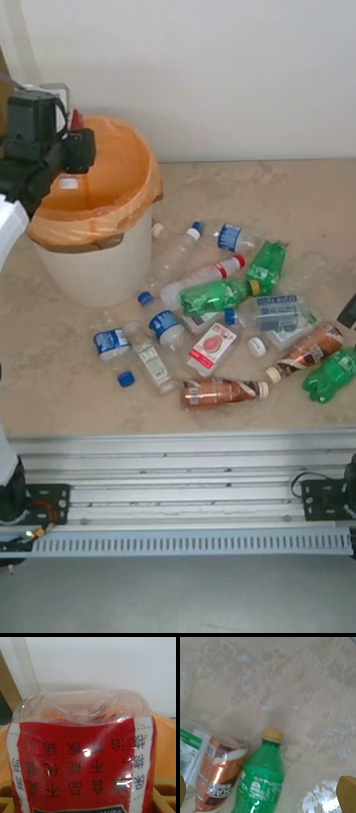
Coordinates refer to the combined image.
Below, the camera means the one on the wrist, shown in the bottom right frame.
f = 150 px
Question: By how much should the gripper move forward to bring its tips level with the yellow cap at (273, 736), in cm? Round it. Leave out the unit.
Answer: 11

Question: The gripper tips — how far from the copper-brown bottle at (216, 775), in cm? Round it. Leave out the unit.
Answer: 12

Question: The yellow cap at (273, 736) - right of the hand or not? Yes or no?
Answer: Yes.

